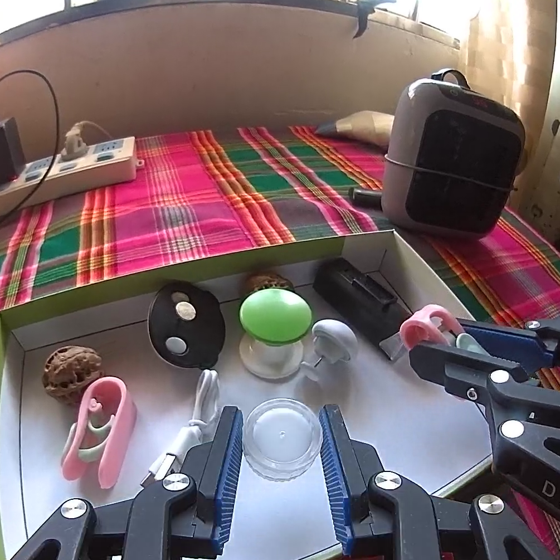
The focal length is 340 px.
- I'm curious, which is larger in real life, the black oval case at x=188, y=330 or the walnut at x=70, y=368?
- the black oval case
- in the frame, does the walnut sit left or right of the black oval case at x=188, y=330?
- left
